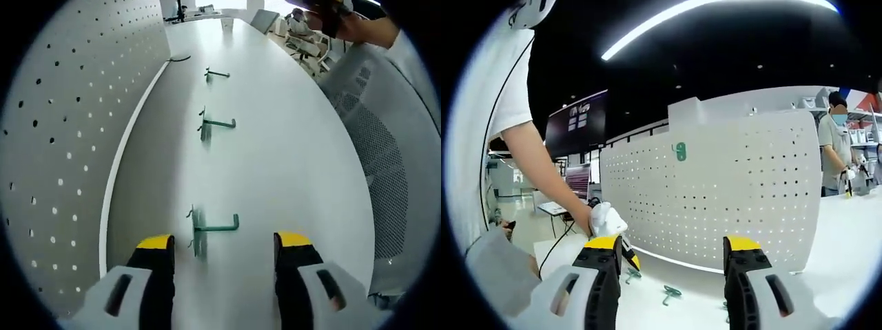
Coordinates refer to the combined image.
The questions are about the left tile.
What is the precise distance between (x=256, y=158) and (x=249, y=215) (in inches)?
2.44

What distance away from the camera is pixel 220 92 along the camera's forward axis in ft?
0.690

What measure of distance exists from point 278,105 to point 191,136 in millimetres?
137

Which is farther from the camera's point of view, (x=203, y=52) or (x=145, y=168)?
(x=203, y=52)

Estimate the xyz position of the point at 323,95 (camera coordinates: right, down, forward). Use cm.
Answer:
(20.7, -14.9, 21.9)

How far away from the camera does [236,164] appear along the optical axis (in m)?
0.154

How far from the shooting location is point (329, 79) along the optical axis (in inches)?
8.04

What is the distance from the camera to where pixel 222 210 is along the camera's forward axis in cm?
13.2

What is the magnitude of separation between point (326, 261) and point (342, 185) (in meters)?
0.094

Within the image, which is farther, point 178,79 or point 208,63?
point 208,63

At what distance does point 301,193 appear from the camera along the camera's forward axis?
5.38 inches

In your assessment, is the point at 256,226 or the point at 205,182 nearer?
the point at 256,226

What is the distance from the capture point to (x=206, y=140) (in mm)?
168

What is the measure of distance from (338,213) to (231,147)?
0.497ft

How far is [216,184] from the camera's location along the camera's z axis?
144mm

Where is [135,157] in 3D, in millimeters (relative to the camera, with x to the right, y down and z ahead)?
(-109, -13, 160)

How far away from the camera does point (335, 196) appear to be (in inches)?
5.21
